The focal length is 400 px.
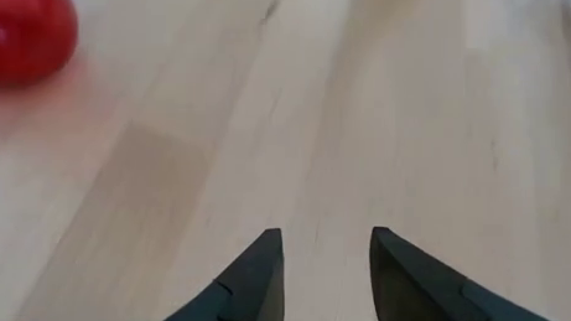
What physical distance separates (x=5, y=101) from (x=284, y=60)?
5.89 inches

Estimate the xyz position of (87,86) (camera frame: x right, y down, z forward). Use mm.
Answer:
(-102, -38, 209)

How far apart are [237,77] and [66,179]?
0.349ft

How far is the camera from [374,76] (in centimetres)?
26.6

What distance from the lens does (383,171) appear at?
226 millimetres

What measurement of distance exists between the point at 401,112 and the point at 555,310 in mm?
136

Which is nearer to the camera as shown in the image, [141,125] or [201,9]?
[141,125]

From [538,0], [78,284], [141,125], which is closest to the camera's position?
[78,284]

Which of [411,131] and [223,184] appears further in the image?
[411,131]

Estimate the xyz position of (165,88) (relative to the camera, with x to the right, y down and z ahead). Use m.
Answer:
(-0.065, -0.038, 0.220)

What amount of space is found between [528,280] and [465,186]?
0.059m

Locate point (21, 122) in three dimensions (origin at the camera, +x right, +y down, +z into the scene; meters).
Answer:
(-0.124, -0.018, 0.190)

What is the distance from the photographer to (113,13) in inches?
9.48

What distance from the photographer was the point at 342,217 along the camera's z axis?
0.203 m

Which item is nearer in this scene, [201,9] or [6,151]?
[6,151]

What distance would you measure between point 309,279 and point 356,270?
0.024 metres

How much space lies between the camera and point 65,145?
188mm

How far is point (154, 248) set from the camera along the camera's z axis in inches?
6.80

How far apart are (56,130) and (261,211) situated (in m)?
0.104

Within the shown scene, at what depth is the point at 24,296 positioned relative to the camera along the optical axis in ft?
0.495

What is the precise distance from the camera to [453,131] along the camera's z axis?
257 millimetres

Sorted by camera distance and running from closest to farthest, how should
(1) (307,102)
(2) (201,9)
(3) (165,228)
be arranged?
1. (3) (165,228)
2. (1) (307,102)
3. (2) (201,9)

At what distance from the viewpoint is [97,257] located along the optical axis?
0.165 m
